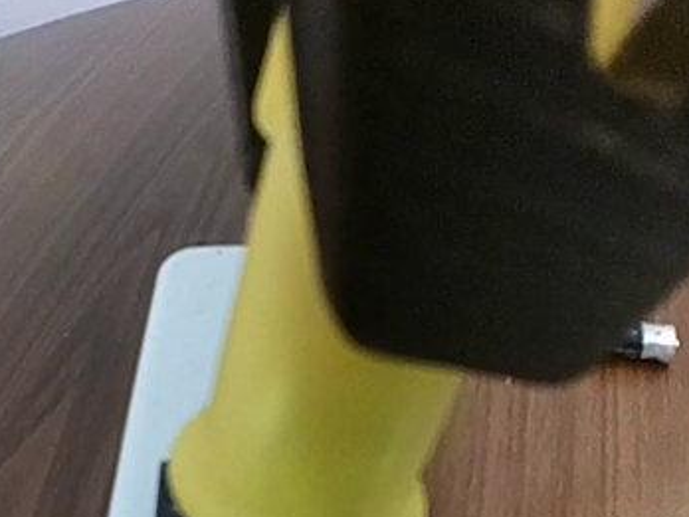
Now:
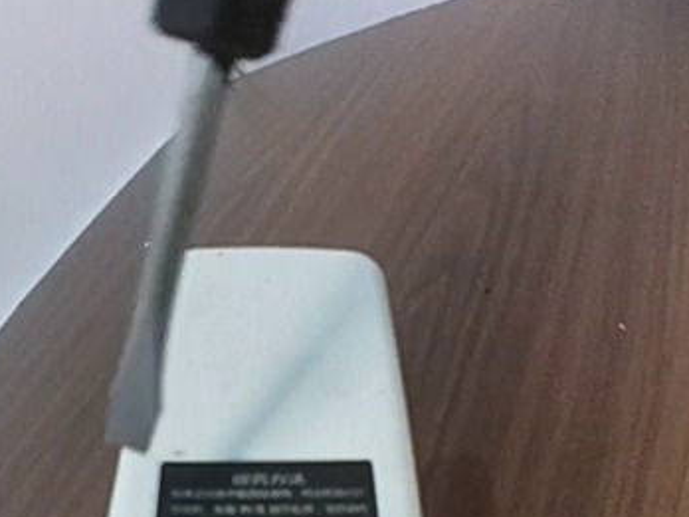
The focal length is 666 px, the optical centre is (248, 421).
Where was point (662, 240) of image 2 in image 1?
hidden
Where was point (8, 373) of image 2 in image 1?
out of view
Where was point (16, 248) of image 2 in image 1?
out of view
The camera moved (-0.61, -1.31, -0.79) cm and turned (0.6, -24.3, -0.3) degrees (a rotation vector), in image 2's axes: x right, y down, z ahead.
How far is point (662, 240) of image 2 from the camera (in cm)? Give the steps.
In image 1: hidden, so can't triangulate
Depth: about 19.4 cm
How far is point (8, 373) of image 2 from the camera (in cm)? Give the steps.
In image 1: out of view, so can't triangulate
Depth: about 46.6 cm
